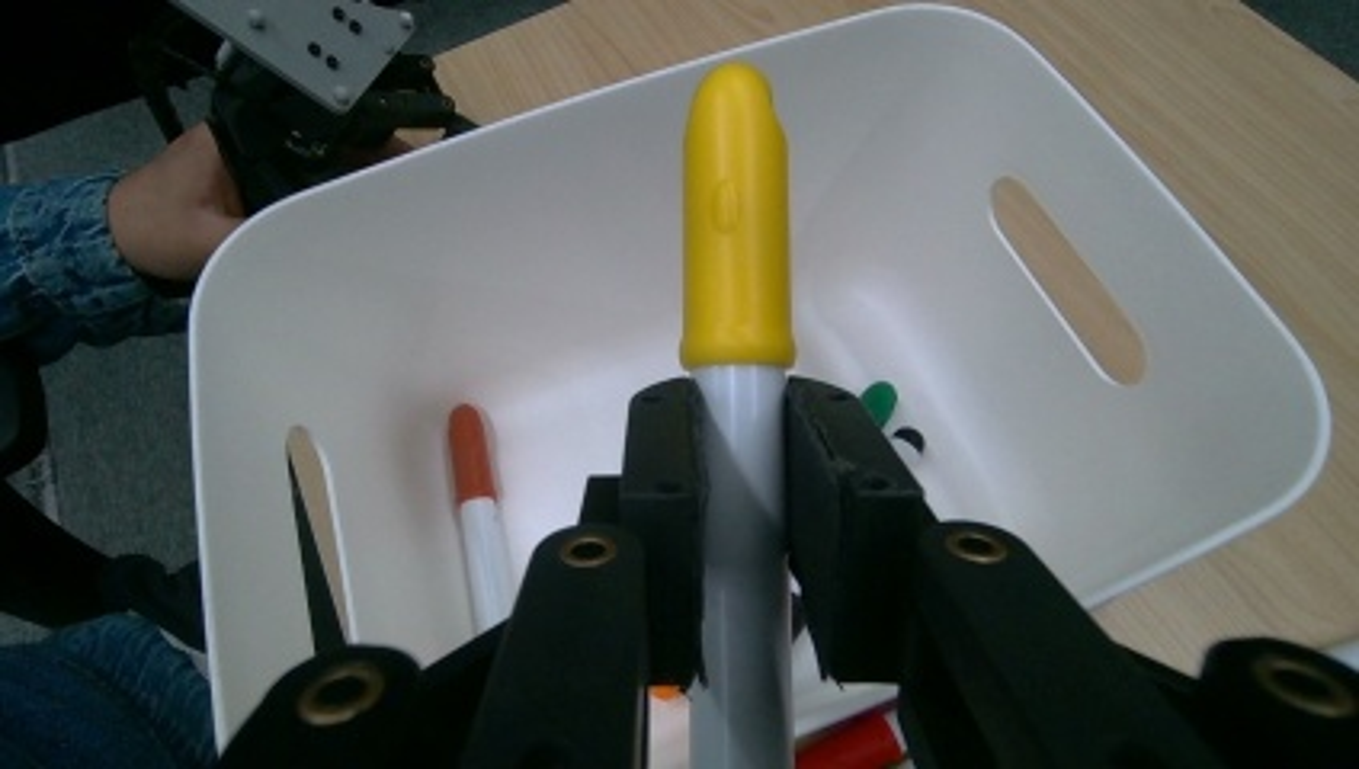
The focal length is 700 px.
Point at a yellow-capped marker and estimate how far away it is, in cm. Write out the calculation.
Position in the image: (738, 225)
Edges: (684, 214), (786, 214)
Size in the image = 786 - 684 = 102 px
Actual size: about 1.5 cm
Distance = focal length * actual size / size in the image = 700 * 1.5 / 102 = 10.3 cm
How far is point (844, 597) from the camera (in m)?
0.07
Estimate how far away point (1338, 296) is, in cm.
33.2
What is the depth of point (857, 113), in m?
0.25
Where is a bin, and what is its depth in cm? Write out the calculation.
Position in the image: (1283, 350)
Edges: (192, 431), (1234, 270)
Size in the image = sqrt((1234 - 192)^2 + (431 - 270)^2) = 1054 px
Actual size: about 26.5 cm
Distance = focal length * actual size / size in the image = 700 * 26.5 / 1054 = 17.6 cm
